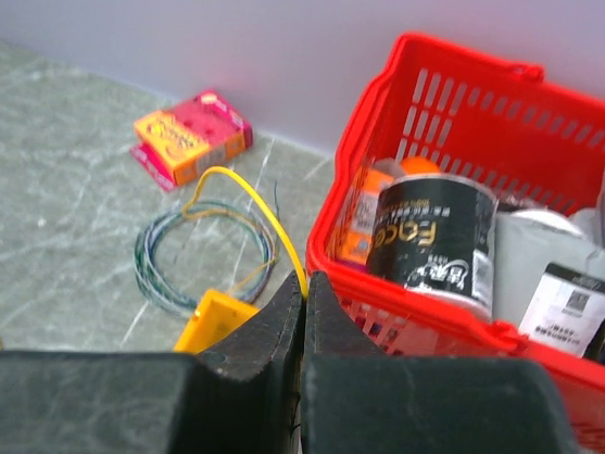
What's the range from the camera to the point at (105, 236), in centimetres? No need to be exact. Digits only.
56
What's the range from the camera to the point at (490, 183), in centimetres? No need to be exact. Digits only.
55
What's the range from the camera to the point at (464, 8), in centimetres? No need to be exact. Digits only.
43
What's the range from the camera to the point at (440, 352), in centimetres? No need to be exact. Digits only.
36
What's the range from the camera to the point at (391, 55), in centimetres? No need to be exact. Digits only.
43
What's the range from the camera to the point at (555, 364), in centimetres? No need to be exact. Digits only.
27
